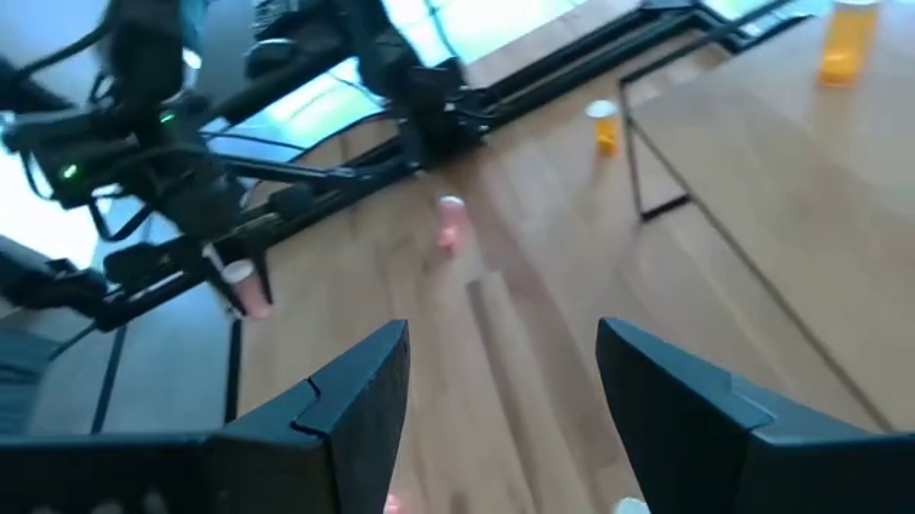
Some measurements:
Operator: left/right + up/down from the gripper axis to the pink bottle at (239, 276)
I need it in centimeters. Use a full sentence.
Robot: In the tool frame, pointing the fingers straight at the pink bottle at (239, 276) calls for a shift of 21.8 cm left and 10.7 cm down.
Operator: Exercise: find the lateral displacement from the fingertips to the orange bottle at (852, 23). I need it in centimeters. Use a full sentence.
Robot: The horizontal offset in the image from the tool tip to the orange bottle at (852, 23) is 22.2 cm right.
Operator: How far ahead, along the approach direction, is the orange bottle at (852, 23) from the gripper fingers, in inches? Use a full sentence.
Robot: The axial distance from the jaws to the orange bottle at (852, 23) is 8.5 in.
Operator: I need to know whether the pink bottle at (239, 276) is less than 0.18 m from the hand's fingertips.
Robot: no
